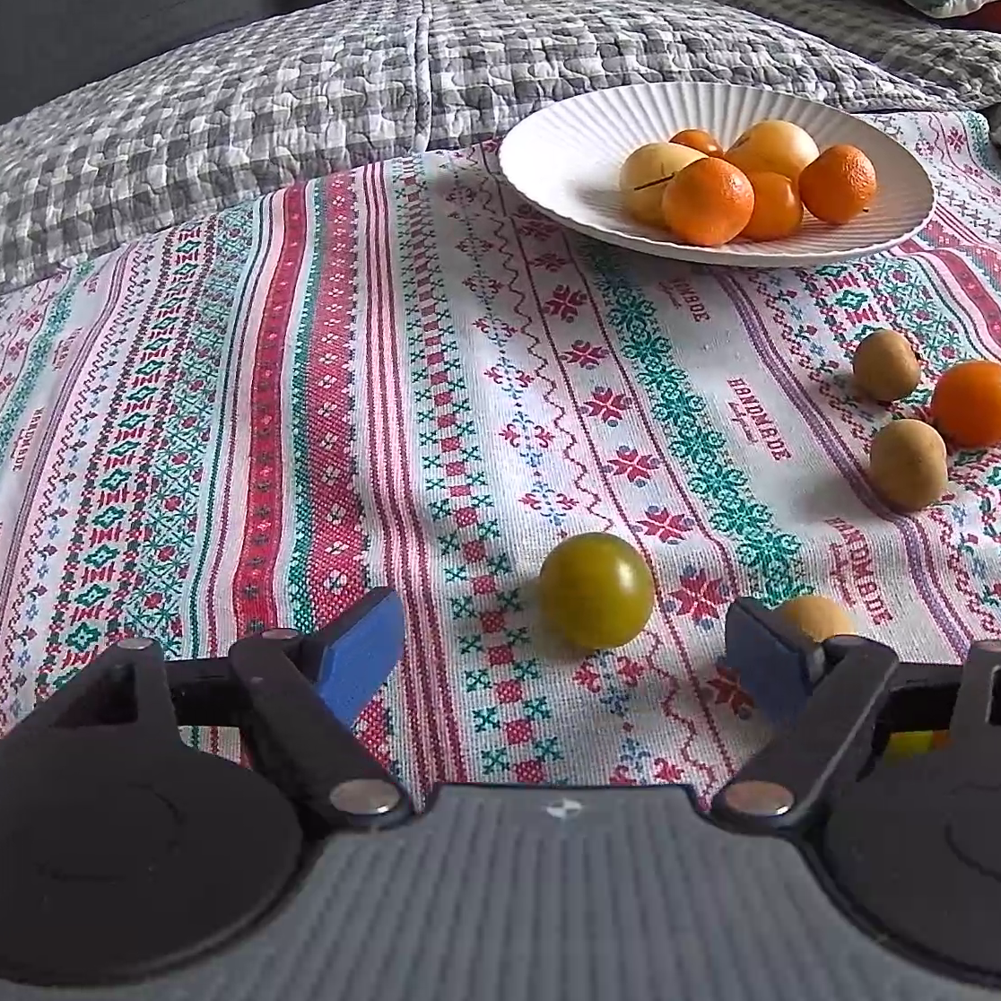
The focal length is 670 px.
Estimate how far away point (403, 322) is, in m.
0.27
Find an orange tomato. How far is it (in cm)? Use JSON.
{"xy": [976, 403], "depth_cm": 19.7}
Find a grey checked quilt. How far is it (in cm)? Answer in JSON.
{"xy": [404, 69], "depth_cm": 36.6}
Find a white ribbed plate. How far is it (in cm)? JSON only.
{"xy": [548, 141], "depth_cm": 31.9}
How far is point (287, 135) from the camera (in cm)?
35.4
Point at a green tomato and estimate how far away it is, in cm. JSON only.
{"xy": [597, 591], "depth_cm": 15.5}
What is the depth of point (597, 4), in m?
0.51
